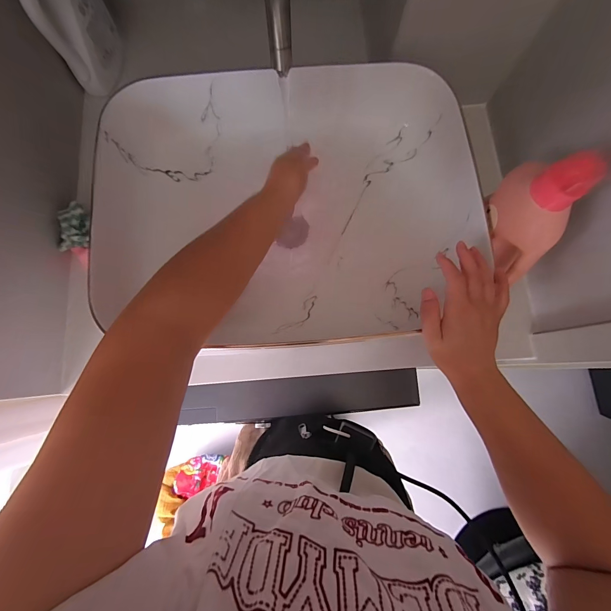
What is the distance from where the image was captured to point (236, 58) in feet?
2.368

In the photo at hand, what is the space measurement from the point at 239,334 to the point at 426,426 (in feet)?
4.099

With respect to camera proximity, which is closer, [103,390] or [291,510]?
[103,390]

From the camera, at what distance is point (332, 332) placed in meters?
0.460

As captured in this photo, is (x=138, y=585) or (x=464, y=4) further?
(x=464, y=4)

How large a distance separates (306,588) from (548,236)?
42.1 cm

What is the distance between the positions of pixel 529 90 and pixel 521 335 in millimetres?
381

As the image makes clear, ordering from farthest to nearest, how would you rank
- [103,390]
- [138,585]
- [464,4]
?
[464,4] > [103,390] > [138,585]

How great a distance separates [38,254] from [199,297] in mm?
535

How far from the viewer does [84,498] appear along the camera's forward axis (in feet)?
0.608

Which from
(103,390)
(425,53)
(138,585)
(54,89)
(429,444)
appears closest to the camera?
(138,585)

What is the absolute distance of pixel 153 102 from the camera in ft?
1.520

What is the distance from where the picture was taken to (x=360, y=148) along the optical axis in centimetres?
53.7

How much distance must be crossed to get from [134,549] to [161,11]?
34.34 inches

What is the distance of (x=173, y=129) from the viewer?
492 millimetres

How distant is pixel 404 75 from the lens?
46.9 cm

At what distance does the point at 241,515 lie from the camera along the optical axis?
0.834 ft

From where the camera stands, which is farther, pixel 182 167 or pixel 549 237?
pixel 182 167

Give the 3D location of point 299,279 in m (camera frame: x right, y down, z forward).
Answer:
(-0.009, -0.040, 0.487)

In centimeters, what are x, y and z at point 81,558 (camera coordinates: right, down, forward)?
(-11.8, 13.3, 16.6)

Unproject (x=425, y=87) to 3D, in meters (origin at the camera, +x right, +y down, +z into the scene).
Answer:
(0.180, -0.326, 0.470)

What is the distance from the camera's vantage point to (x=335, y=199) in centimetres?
52.4

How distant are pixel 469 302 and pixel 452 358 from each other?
0.214ft
